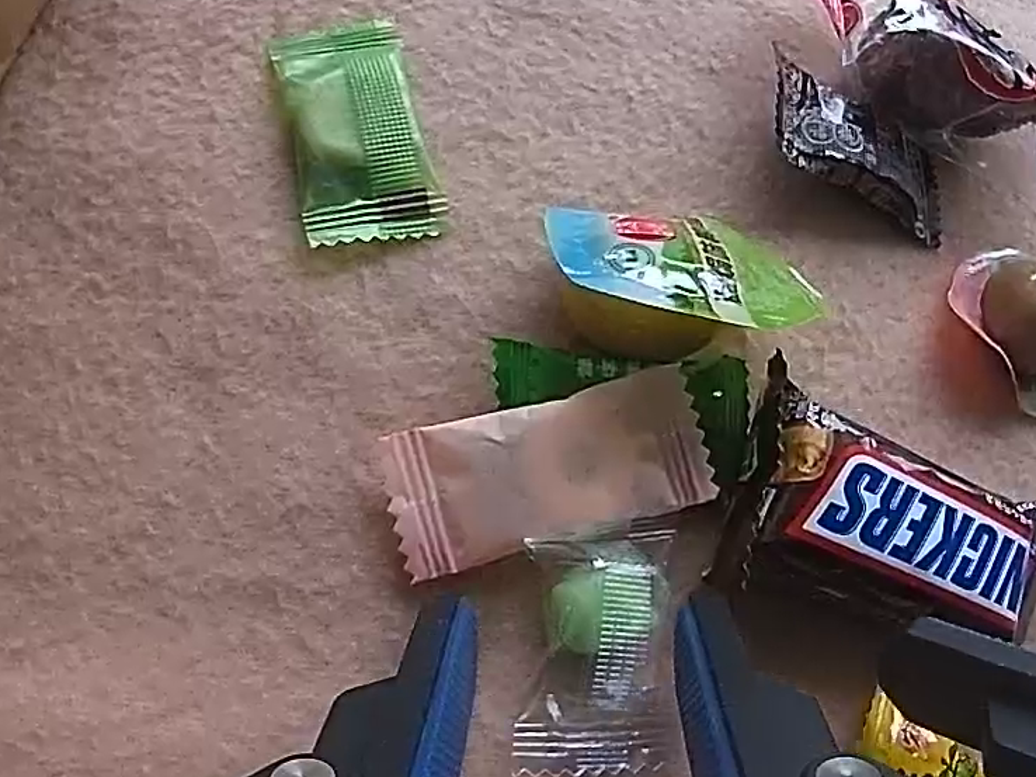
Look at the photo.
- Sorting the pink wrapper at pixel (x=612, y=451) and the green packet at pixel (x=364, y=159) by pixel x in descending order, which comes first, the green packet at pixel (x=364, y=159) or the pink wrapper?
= the pink wrapper
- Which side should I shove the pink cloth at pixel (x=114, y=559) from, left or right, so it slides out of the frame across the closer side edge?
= right
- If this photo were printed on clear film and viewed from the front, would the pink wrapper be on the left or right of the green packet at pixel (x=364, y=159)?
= right
